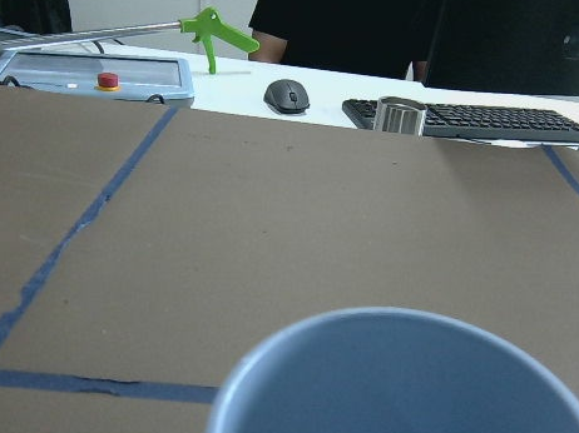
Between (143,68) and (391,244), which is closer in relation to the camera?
(391,244)

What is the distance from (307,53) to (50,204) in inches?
44.48

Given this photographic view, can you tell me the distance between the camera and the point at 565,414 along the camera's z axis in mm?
134

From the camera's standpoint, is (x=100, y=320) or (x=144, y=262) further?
(x=144, y=262)

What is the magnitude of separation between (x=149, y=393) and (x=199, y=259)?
11.6 centimetres

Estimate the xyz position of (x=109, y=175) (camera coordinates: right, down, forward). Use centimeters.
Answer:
(-13.7, -3.1, 45.6)

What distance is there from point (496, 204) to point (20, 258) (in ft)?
1.18

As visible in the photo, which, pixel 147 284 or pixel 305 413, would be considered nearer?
pixel 305 413

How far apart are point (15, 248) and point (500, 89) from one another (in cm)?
56.7

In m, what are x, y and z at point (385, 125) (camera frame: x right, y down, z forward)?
(0.109, -0.103, 0.653)

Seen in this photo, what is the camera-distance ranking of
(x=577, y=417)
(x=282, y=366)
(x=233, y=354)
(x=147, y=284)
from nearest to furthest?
(x=577, y=417) < (x=282, y=366) < (x=233, y=354) < (x=147, y=284)

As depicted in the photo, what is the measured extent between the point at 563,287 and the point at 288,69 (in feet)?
3.17

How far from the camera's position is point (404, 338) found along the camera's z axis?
0.16 meters

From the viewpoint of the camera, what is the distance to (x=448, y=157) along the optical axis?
0.57 m

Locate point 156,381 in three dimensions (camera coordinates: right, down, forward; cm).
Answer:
(-6.0, 7.5, 26.5)

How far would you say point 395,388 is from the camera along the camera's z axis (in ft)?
0.54

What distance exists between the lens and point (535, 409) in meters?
0.14

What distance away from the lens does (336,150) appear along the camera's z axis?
0.55 m

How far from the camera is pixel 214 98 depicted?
1006 millimetres

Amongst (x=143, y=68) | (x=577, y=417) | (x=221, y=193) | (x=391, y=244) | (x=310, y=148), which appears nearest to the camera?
(x=577, y=417)

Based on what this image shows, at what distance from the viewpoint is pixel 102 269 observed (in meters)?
0.34

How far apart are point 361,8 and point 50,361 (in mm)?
1290

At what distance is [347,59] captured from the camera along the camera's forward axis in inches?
56.83
